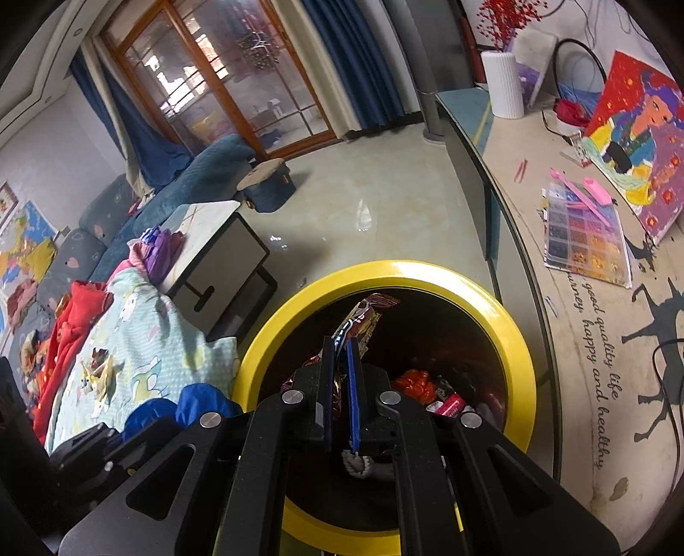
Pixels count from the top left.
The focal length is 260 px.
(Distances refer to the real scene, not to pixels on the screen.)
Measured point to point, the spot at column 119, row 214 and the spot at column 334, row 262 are 2679 mm apart.
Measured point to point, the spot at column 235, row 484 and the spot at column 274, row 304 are 1045 mm apart.
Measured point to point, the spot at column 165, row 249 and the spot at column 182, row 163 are 1731 mm apart.
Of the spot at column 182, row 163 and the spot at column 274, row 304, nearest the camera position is the spot at column 274, row 304.
